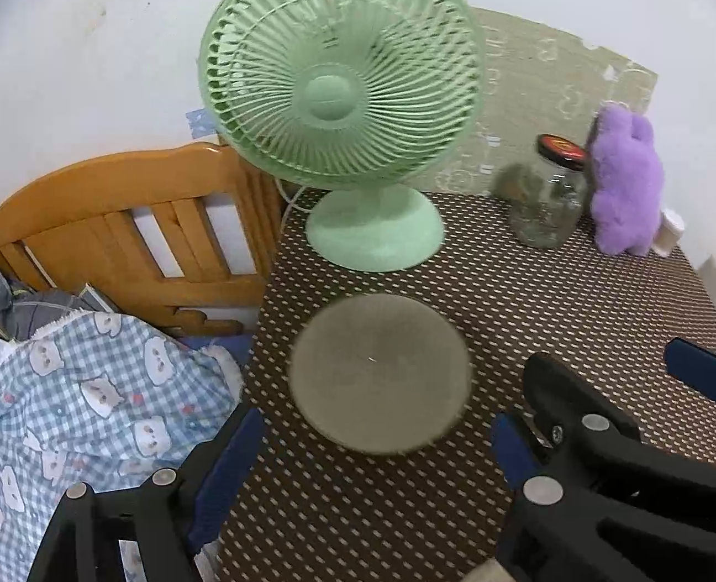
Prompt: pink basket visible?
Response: Nope.

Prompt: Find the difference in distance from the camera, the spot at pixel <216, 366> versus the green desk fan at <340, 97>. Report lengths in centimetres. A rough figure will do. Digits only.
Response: 37

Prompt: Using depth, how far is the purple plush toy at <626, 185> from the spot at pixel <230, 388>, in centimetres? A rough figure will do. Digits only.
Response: 69

